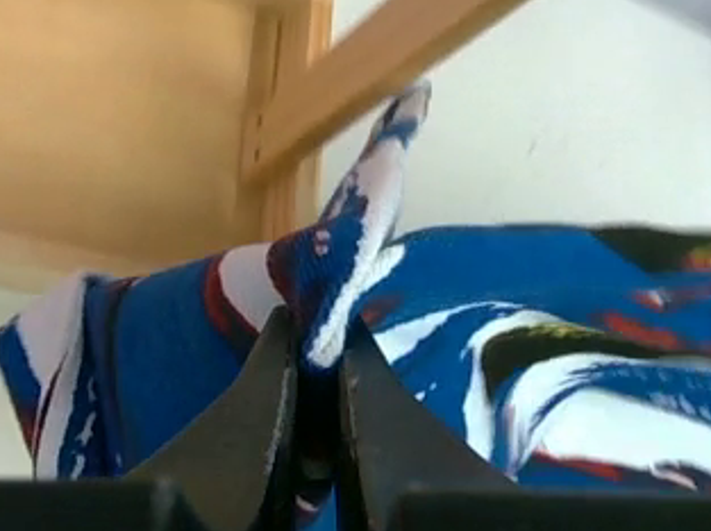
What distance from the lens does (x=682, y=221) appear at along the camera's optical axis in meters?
0.825

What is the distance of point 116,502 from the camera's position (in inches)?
1.40

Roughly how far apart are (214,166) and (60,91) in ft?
0.340

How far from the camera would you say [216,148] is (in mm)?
565

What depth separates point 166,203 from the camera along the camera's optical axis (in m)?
0.538

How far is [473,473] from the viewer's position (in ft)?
0.278

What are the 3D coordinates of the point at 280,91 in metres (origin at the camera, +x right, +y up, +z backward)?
(-0.047, 0.108, -0.548)

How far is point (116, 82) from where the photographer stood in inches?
21.16

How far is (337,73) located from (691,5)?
1.871 feet

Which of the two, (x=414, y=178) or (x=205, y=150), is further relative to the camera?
(x=414, y=178)

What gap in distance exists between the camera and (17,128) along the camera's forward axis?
498 mm

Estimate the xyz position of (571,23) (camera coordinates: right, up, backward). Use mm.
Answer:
(195, 219, -801)

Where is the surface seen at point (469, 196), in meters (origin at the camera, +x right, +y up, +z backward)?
(0.087, 0.054, -0.685)

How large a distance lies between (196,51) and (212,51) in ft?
0.037

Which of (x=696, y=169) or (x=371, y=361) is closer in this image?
(x=371, y=361)

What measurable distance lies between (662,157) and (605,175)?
88 millimetres

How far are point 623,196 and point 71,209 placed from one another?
488 millimetres

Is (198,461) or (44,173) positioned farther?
(44,173)

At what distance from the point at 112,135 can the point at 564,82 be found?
0.420 m

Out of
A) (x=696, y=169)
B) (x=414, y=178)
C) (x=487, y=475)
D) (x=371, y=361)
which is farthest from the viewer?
(x=696, y=169)

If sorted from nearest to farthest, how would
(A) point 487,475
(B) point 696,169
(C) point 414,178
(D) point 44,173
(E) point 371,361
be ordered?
(A) point 487,475 < (E) point 371,361 < (D) point 44,173 < (C) point 414,178 < (B) point 696,169

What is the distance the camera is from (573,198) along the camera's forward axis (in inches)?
29.55

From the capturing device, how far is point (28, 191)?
0.494m
